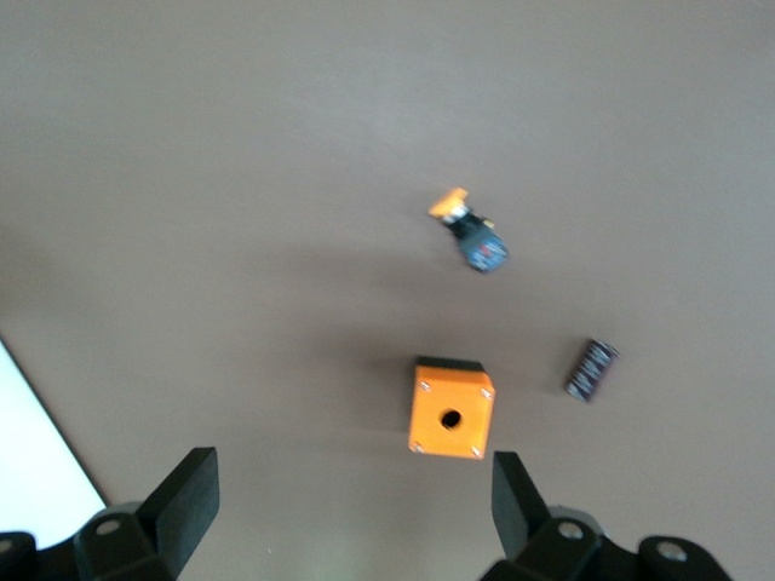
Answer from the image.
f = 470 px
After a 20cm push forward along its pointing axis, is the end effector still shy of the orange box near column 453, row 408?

yes

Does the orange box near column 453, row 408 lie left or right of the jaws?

right

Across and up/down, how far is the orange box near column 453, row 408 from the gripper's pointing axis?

right: 7.4cm, down: 8.4cm

